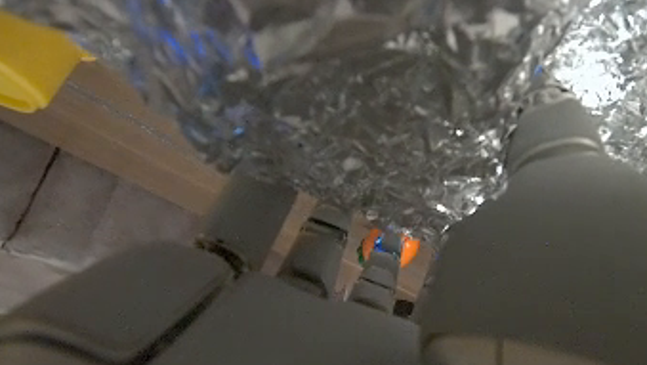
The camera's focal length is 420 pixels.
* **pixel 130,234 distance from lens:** 60.0 centimetres
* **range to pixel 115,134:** 41.9 centimetres
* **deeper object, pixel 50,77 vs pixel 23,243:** Pixel 23,243
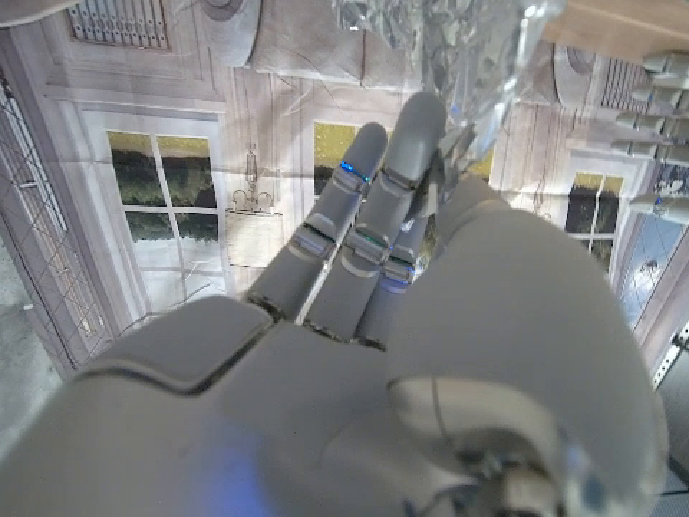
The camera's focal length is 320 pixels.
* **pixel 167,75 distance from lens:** 58.1 centimetres
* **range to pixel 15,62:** 56.4 centimetres
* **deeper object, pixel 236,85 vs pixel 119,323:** Pixel 119,323
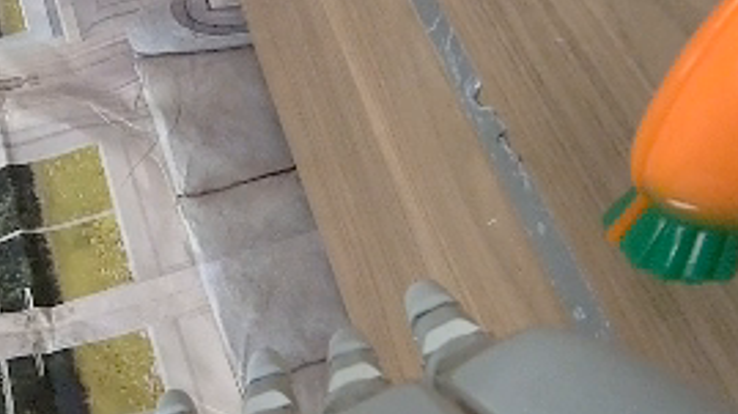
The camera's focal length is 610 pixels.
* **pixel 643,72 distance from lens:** 25.2 centimetres
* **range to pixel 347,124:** 48.4 centimetres
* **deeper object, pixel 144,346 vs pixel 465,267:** Pixel 144,346
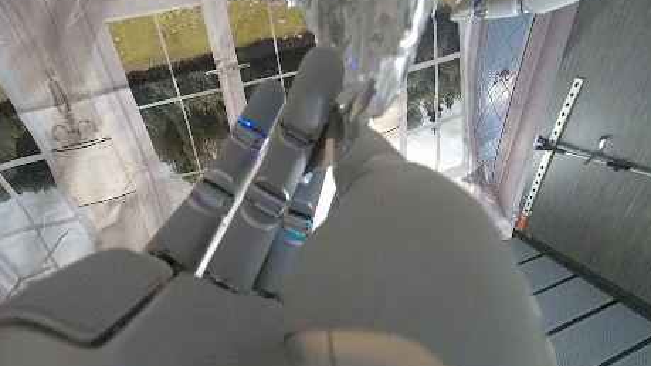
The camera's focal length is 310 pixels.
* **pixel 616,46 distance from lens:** 166.4 centimetres
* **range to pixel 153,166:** 59.2 centimetres
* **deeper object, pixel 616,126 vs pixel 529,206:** Pixel 529,206
